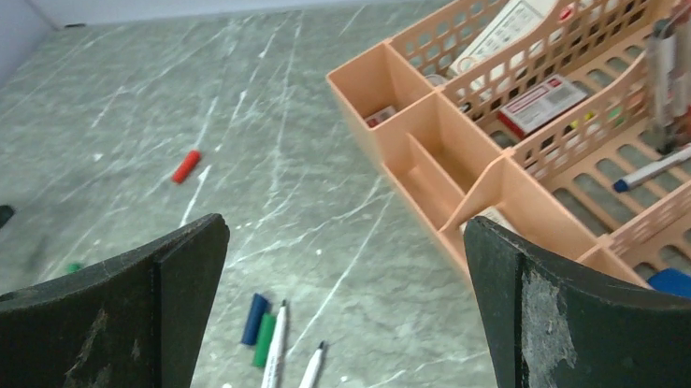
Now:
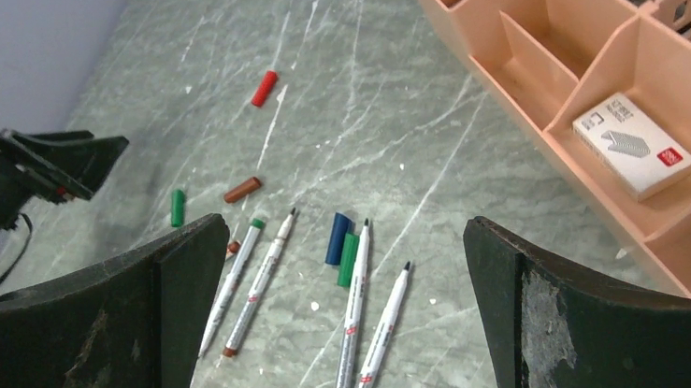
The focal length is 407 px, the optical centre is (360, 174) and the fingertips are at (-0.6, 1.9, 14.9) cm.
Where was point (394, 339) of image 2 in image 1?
out of view
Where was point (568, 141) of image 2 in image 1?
[456, 239]
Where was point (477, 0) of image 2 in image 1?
[391, 124]
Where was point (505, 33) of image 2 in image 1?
[410, 149]
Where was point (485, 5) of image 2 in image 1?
[397, 128]
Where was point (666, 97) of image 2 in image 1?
[520, 212]
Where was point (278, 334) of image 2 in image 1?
out of view
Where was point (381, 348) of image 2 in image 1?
out of view
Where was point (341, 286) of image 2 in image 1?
[256, 367]
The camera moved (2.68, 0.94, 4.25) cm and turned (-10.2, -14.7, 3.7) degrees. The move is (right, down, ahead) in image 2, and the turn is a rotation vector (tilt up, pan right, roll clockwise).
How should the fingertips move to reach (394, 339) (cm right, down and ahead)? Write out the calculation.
Same point in image 1: out of view, so can't triangulate
Estimated depth ≈ 28.1 cm
Right of the camera = (x - centre x) * depth / focal length = (394 - 360) * 28.1 / 407 = 2.3 cm
Down from the camera = (y - centre y) * depth / focal length = (339 - 174) * 28.1 / 407 = 11.4 cm
Offset = (right, down, depth) - fingertips = (2.3, 11.4, 28.1) - (-0.6, 1.9, 14.9) = (2.9, 9.5, 13.2) cm
Between the fingers? no
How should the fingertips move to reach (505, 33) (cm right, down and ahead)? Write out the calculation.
Same point in image 1: (410, 149)
Lens distortion: small
Without the rotation = (410, 149) rotated by (10.2, 14.7, -3.7) degrees = (521, 63)
Shift in y = 63 - 33 = 30 px
Pixels from centre = 63 - 174 = -111 px
Depth = (focal length * move down - pixels from centre * move ahead) / shift = (407 * 0.94 - (-111) * 4.25) / 30 = (382.58 - (-471.75)) / 30 = 854.33 / 30 = 28.5 cm
Right of the camera = (x - centre x) * depth / focal length = (505 - 360) * 28.5 / 407 = 10.2 cm
Down from the camera = (y - centre y) * depth / focal length = (33 - 174) * 28.5 / 407 = -9.9 cm
Offset = (right, down, depth) - fingertips = (10.2, -9.9, 28.5) - (-0.6, 1.9, 14.9) = (10.8, -11.8, 13.6) cm
Between the fingers? no
